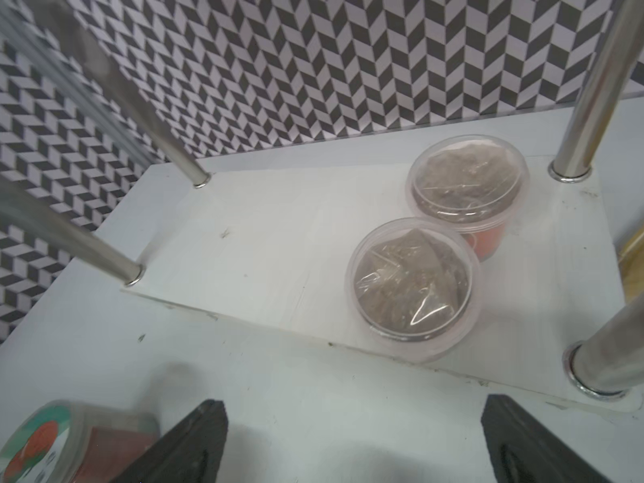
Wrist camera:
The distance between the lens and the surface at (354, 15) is 36.1 centimeters.
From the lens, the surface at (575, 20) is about 29.5 centimeters away.
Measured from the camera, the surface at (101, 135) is 65.8 centimeters away.
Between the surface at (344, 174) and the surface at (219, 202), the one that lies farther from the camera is the surface at (219, 202).
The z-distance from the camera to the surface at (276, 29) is 40.3 centimeters.
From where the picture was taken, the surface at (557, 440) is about 6.3 centimeters away.
